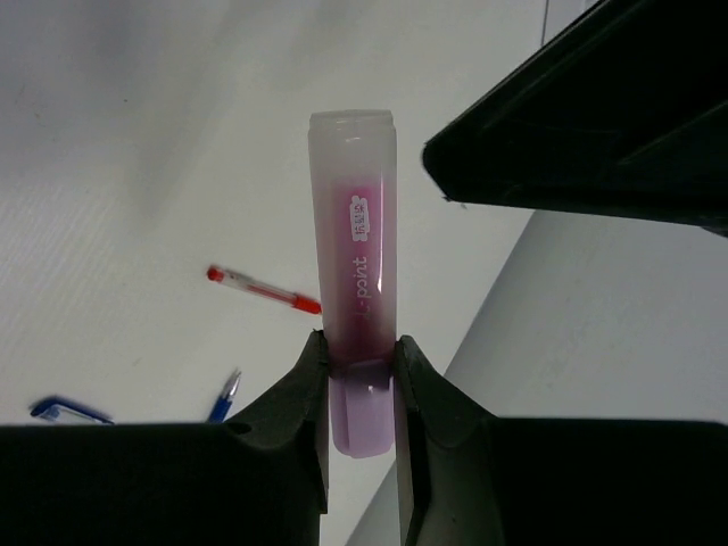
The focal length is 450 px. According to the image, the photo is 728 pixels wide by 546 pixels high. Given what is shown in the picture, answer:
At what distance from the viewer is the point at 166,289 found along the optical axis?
280mm

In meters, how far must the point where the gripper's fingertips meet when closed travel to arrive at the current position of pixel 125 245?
0.174

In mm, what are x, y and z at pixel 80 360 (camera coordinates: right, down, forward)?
(-170, 47, 258)

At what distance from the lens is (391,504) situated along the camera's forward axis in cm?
71.0

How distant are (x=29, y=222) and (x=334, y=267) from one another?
0.178 meters

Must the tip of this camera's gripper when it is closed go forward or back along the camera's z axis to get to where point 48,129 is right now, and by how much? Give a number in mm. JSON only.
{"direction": "forward", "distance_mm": 54}

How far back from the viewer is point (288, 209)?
1.061ft

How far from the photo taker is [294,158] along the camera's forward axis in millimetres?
308

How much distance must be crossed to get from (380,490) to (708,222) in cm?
73.4

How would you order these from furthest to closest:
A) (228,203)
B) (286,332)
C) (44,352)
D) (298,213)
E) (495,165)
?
(286,332) > (298,213) > (228,203) > (44,352) > (495,165)

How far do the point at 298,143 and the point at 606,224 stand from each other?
54.7 cm

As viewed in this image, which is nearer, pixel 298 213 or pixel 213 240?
pixel 213 240

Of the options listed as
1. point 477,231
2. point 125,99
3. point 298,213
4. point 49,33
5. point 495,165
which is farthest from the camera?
point 477,231

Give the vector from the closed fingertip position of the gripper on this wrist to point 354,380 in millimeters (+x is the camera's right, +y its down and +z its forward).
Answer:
(-3, 10, -9)

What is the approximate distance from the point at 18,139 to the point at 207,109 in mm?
91

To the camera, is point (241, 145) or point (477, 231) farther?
point (477, 231)

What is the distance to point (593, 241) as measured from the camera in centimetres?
67.6

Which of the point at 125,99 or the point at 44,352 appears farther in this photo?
the point at 44,352

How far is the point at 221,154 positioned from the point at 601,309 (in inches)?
22.81

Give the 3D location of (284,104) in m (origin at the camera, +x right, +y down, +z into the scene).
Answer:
(-0.056, -0.112, 0.285)

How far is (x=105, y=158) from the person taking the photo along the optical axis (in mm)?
224

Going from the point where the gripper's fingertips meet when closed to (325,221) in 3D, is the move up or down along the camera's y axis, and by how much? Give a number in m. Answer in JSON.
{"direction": "up", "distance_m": 0.037}

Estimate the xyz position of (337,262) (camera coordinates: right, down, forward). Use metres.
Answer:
(-0.010, -0.005, 0.126)

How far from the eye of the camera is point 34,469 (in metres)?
0.032

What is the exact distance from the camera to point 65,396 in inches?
10.24

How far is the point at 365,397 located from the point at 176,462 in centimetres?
11.4

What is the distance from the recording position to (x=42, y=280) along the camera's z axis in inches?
8.92
